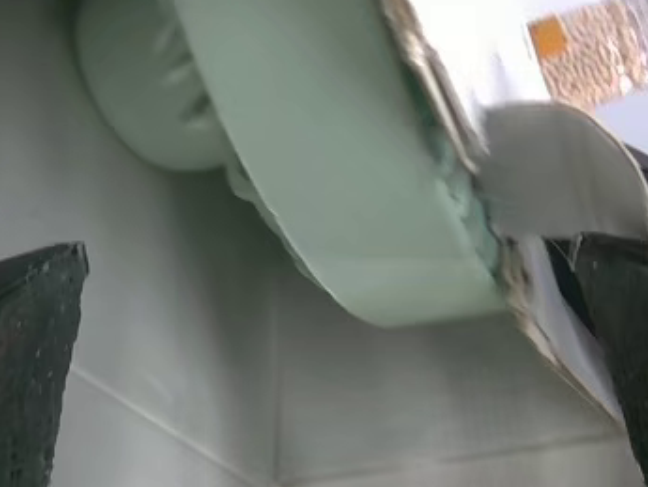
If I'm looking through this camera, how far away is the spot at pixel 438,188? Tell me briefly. Around 3.7 inches.
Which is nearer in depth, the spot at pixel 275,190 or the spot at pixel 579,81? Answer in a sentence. It looks like the spot at pixel 275,190 is nearer.
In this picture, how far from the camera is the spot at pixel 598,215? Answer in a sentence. The camera is 3.9 inches from the spot at pixel 598,215.
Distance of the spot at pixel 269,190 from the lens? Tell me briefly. Estimated at 3.7 inches.
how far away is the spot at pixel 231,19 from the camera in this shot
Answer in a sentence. It's about 3.3 inches away.
